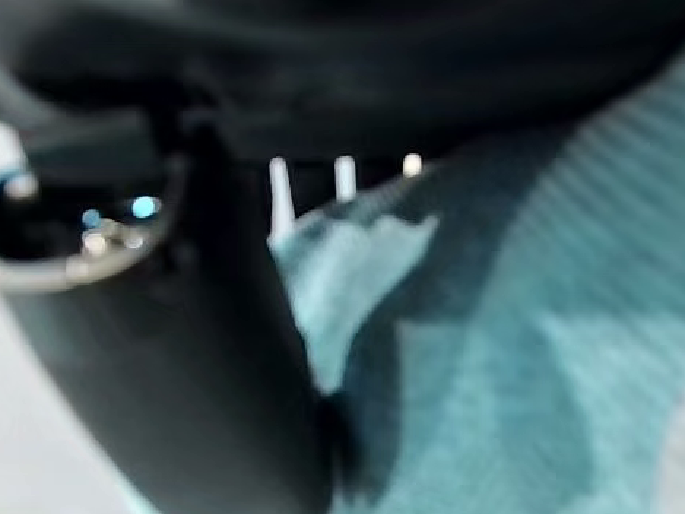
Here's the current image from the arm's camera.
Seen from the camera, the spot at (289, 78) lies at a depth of 53mm.
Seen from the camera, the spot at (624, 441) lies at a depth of 57mm.
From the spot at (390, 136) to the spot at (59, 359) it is 51mm.
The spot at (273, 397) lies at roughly 70mm from the camera.
